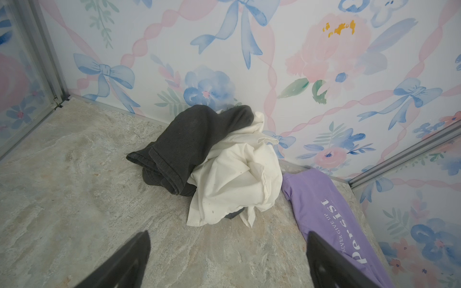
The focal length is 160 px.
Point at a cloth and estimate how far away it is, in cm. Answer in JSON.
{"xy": [170, 157], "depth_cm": 28.6}
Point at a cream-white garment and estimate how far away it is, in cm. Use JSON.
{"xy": [236, 179], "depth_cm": 31.6}
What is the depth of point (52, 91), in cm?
43.7
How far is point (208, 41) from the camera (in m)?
0.384
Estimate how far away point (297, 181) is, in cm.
59.4
